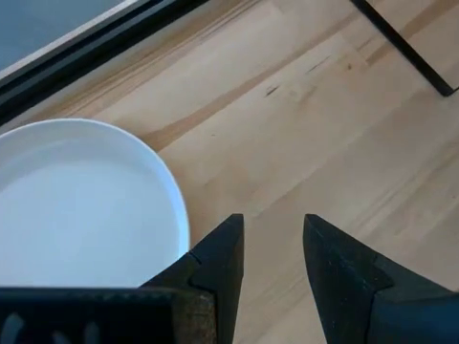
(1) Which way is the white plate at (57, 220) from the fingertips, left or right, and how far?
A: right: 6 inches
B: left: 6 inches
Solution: B
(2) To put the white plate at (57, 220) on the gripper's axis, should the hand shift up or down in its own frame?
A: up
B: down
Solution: B
